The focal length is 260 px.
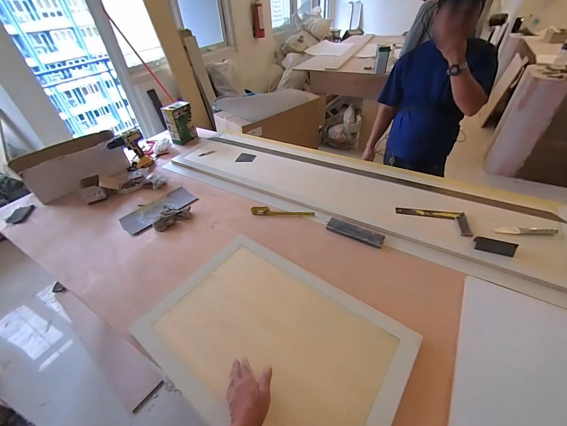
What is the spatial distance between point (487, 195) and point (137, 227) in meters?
1.565

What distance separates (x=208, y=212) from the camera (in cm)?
114.8

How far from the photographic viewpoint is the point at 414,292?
0.763m

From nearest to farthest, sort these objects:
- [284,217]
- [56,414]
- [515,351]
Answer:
1. [515,351]
2. [284,217]
3. [56,414]

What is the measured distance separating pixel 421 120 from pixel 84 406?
2.235m

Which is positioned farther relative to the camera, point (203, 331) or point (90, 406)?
point (90, 406)

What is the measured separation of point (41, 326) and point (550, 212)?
8.859 feet

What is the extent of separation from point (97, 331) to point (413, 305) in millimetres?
1767

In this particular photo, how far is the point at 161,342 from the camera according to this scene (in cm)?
66.9

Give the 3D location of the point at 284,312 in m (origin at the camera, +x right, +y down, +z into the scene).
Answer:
(0.003, 0.300, 0.774)

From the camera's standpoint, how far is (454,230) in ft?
3.201

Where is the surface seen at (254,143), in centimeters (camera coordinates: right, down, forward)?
(-19.6, -46.7, 174.2)

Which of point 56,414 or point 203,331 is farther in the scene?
point 56,414

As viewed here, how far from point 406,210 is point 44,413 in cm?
194.6

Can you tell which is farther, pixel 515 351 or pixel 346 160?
pixel 346 160

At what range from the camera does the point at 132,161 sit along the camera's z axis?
148.9 cm

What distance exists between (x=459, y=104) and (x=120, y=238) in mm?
1593

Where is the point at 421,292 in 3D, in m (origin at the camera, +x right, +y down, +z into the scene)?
(0.403, 0.234, 0.756)

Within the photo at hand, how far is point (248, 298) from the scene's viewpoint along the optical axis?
2.631 ft

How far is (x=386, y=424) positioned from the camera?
1.839 feet

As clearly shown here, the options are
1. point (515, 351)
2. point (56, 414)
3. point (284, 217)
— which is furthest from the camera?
point (56, 414)

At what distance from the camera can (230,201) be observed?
118.0cm

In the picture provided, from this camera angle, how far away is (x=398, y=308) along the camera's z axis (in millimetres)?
751
